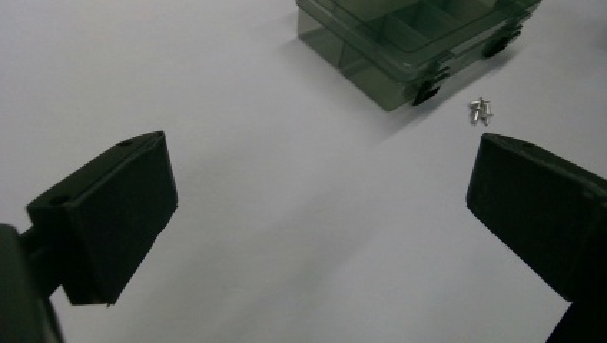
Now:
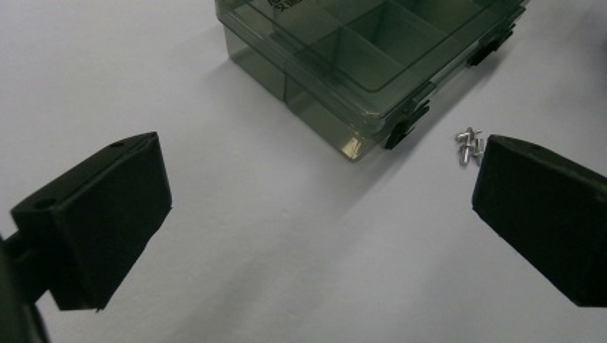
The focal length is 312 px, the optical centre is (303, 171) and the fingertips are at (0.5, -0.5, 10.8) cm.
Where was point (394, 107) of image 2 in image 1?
[423, 63]
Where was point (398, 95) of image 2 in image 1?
[427, 56]
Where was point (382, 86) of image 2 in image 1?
[415, 50]
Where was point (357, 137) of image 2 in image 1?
[394, 87]
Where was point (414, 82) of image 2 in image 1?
[438, 50]
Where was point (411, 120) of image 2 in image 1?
[434, 79]
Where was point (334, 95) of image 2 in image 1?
[380, 53]
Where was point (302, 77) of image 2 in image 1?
[357, 42]
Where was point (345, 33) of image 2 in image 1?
[389, 18]
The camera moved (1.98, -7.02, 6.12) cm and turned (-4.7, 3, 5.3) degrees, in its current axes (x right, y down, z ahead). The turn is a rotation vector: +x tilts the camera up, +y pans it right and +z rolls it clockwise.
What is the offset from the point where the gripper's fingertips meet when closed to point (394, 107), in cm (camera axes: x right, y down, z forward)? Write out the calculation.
Same point in image 1: (423, 63)
Lens distortion: small
Corrected for the turn = (423, 63) rotated by (4.7, -3, -5.3) degrees = (397, 26)
Shift in y = 26 − 107 = -81 px
Pixels from centre = 26 − 171 = -145 px
Depth = (focal length × move down − pixels from centre × move ahead) ÷ shift = (312 × (-7.02) − (-145) × 6.12) ÷ (-81) = (-2190.24 − (-887.4)) ÷ (-81) = -1302.84 ÷ (-81) = 16.1 cm
Right of the camera = (x − centre x) × depth ÷ focal length = (394 − 303) × 16.1 ÷ 312 = 4.7 cm
Down from the camera = (y − centre y) × depth ÷ focal length = (107 − 171) × 16.1 ÷ 312 = -3.3 cm
Offset = (right, down, depth) − fingertips = (4.7, -3.3, 16.1) − (0.5, -0.5, 10.8) = (4.2, -2.8, 5.3) cm
Between the fingers? no
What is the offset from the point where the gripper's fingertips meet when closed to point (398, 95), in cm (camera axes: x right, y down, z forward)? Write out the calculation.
Same point in image 1: (427, 56)
Lens distortion: small
Corrected for the turn = (427, 56) rotated by (4.7, -3, -5.3) degrees = (400, 18)
Shift in y = 18 − 95 = -77 px
Pixels from centre = 18 − 171 = -153 px
Depth = (focal length × move down − pixels from centre × move ahead) ÷ shift = (312 × (-7.02) − (-153) × 6.12) ÷ (-77) = (-2190.24 − (-936.36)) ÷ (-77) = -1253.88 ÷ (-77) = 16.3 cm
Right of the camera = (x − centre x) × depth ÷ focal length = (398 − 303) × 16.3 ÷ 312 = 5.0 cm
Down from the camera = (y − centre y) × depth ÷ focal length = (95 − 171) × 16.3 ÷ 312 = -4.0 cm
Offset = (right, down, depth) − fingertips = (5.0, -4.0, 16.3) − (0.5, -0.5, 10.8) = (4.5, -3.5, 5.5) cm
Between the fingers? no
